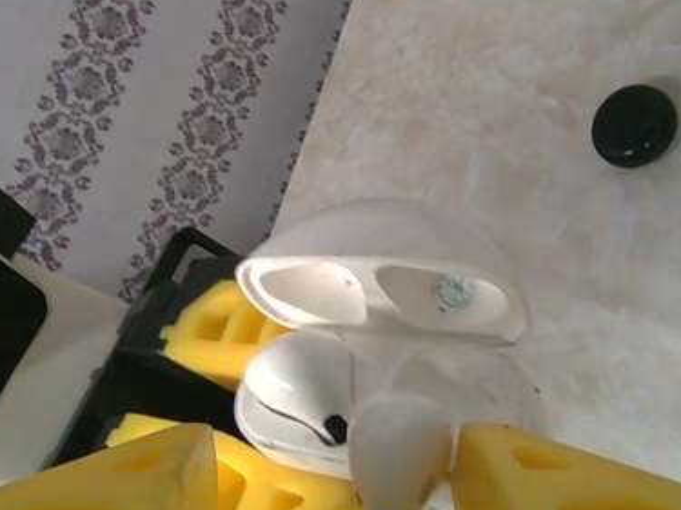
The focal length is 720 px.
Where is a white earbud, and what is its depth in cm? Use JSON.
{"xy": [300, 376], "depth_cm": 10.7}
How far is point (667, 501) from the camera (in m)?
0.069
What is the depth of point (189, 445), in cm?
8.2
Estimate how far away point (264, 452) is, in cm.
11.7
